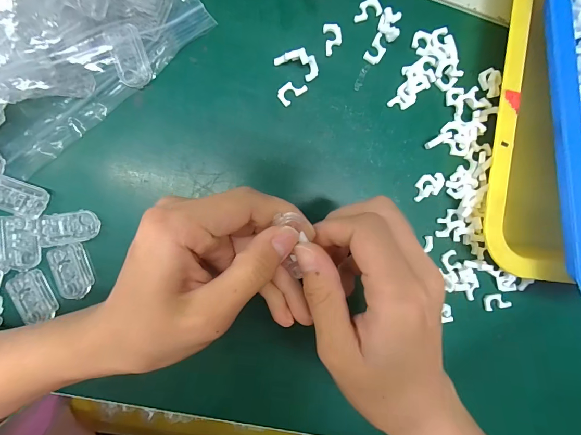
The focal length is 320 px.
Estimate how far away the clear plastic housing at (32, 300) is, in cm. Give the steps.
Endpoints: (20, 272), (45, 320)
Physical span ≈ 3.6 cm
Span in the image = √((45 - 20)² + (320 - 272)²) = 54 px
Distance from the camera = focal length · physical span / span in the image = 320 · 3.6 / 54 = 21.3 cm
